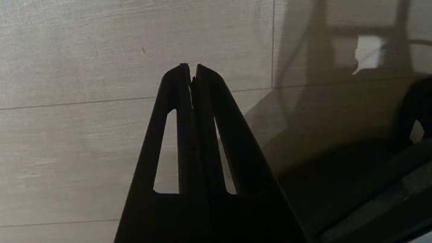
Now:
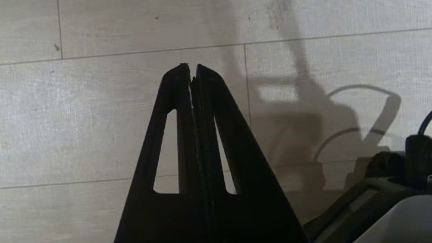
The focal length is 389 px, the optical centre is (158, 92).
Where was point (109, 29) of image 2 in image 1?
out of view
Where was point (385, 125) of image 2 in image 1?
out of view
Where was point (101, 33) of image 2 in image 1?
out of view
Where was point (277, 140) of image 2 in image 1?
[305, 55]
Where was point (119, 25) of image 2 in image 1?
out of view
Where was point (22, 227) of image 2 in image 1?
out of view
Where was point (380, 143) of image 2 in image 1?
out of view
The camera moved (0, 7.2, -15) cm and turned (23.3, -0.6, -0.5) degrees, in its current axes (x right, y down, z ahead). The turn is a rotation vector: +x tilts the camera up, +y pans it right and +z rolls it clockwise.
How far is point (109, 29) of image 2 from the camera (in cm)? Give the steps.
In image 1: out of view, so can't triangulate
Depth: about 60.7 cm
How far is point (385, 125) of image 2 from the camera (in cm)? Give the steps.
In image 1: out of view, so can't triangulate
Depth: about 59.9 cm
